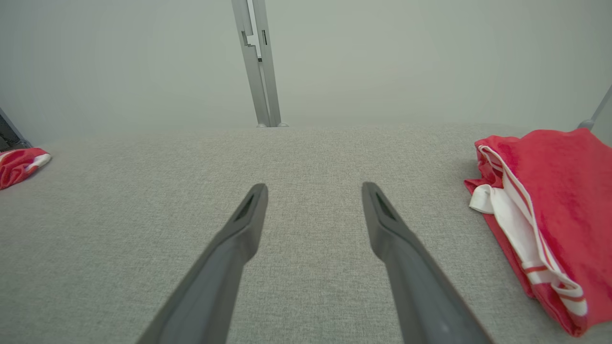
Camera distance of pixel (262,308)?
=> That's 178 mm.
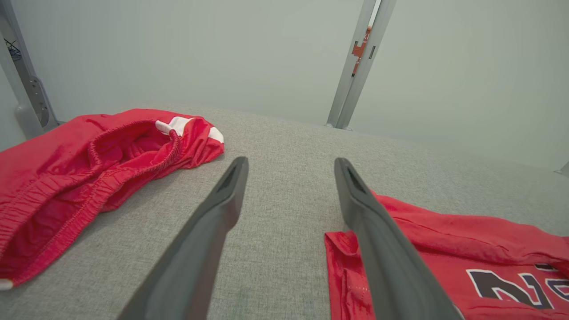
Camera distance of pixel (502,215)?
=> That's 273 mm.
